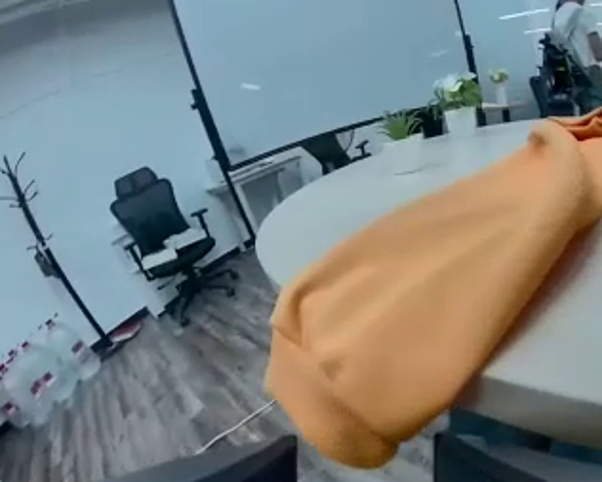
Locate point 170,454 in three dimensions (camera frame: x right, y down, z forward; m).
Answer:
(-0.615, 0.880, 1.022)

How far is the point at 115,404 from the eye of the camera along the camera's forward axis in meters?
1.505

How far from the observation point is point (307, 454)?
81.3cm

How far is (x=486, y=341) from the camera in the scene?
77 millimetres

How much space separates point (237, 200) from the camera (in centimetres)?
115.6

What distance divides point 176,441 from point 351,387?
4.630 feet

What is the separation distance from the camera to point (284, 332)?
148 mm

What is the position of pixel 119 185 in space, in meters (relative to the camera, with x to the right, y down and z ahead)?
(-1.463, -0.478, 2.255)

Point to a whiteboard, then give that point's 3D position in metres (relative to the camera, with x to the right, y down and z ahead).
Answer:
(315, 46), at (0.027, -0.761, 1.064)

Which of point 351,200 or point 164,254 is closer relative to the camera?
point 351,200

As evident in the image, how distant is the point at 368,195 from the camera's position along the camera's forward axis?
13.18 inches

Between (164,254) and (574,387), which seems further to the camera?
(164,254)

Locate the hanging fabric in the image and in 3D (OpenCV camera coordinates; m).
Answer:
[391, 330], at (0.034, 0.034, 0.103)

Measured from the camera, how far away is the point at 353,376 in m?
0.098

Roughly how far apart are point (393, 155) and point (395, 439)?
14.49 inches

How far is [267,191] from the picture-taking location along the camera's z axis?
11.229ft

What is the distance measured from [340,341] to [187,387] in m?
1.608

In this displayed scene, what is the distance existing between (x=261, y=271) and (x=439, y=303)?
2.441 meters

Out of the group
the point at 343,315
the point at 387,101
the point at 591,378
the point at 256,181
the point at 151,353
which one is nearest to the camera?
the point at 591,378
